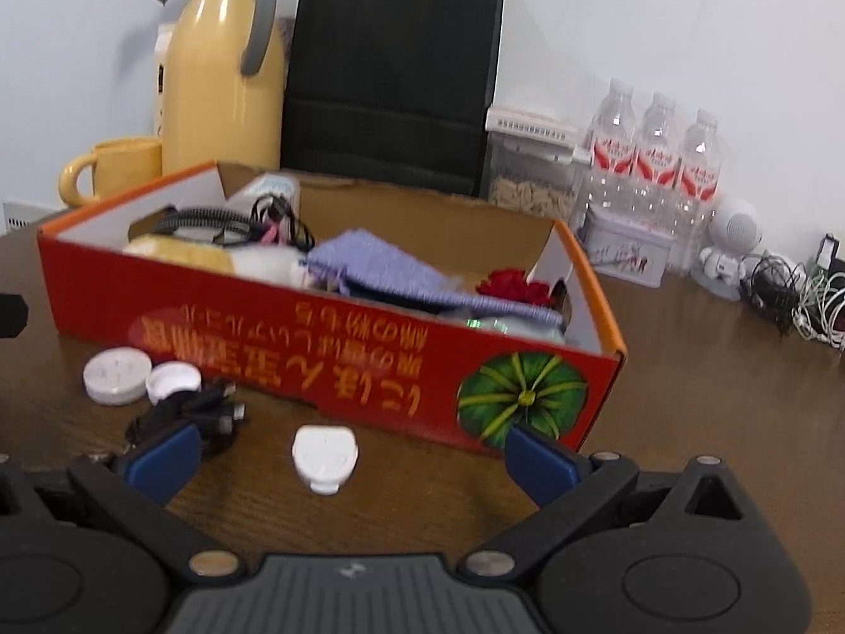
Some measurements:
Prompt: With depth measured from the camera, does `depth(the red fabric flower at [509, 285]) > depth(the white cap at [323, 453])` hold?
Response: yes

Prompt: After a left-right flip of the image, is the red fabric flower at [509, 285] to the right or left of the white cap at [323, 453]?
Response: left

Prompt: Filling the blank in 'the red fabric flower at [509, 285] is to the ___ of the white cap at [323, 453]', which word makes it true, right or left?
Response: right

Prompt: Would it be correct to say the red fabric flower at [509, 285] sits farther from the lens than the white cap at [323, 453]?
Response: yes

